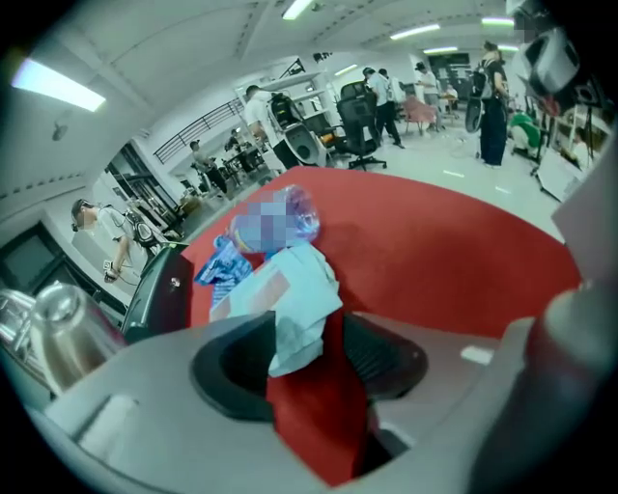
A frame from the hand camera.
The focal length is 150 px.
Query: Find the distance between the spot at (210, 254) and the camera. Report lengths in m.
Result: 0.293 meters
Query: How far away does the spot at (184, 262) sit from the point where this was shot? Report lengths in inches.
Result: 11.2 inches
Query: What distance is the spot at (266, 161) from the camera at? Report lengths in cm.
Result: 226.0 centimeters
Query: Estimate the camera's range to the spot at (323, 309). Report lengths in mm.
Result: 102 millimeters
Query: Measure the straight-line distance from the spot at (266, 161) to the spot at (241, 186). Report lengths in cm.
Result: 136.5 centimeters
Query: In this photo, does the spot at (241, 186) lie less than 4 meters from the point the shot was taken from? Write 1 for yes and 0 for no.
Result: 1
